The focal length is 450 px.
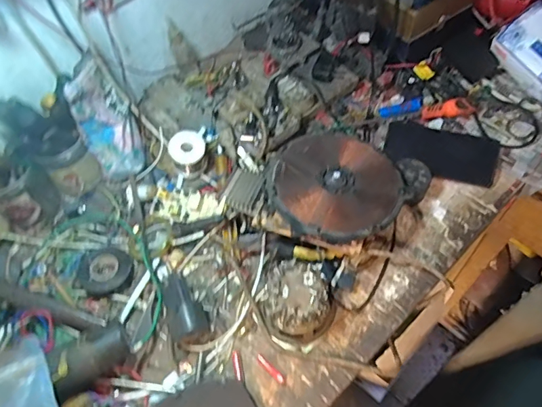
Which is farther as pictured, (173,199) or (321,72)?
(321,72)

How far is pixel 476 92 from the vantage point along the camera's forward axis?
0.74 m

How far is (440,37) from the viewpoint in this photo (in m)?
0.80

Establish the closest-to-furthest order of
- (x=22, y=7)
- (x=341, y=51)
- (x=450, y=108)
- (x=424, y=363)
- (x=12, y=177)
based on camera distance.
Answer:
(x=22, y=7) < (x=12, y=177) < (x=450, y=108) < (x=341, y=51) < (x=424, y=363)

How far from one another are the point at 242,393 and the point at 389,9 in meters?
0.62

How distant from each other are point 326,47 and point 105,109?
1.426ft

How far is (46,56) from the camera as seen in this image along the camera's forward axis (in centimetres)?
61.5

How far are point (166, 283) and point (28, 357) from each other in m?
0.17

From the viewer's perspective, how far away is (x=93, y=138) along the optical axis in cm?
64.6

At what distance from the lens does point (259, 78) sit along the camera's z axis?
753mm

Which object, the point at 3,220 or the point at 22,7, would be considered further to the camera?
the point at 3,220

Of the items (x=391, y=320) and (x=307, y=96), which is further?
(x=307, y=96)

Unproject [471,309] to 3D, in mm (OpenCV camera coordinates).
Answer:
(564, 298, 1253)

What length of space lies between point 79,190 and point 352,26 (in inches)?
19.54

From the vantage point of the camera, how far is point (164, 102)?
0.69 metres

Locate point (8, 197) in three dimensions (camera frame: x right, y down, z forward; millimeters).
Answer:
(-366, -9, 622)

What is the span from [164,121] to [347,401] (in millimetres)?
934

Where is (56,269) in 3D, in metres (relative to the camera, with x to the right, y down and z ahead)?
(-0.304, 0.094, 0.634)

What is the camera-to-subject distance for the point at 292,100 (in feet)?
2.36

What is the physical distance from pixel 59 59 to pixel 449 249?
606 millimetres

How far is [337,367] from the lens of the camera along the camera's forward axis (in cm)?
54.4

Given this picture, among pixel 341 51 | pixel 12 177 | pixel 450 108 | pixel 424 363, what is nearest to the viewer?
pixel 12 177

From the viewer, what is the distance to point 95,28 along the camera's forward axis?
60.7cm
